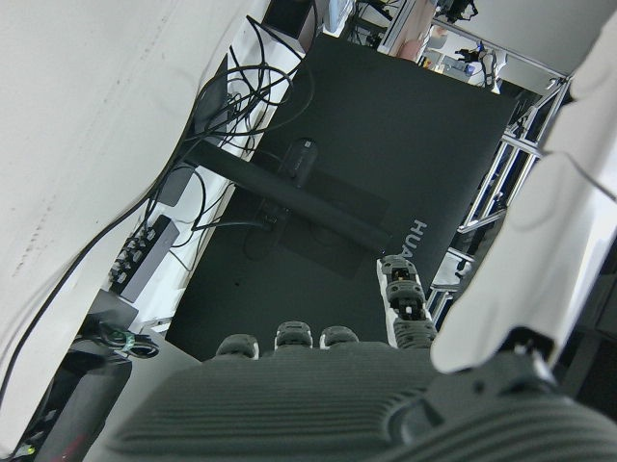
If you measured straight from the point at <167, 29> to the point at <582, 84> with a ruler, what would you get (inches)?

~14.5 in

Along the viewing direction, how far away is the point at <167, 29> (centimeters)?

~37.7 cm

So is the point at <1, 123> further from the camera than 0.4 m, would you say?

nope

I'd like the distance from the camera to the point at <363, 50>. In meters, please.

~0.682 m

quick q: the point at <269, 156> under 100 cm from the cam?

yep

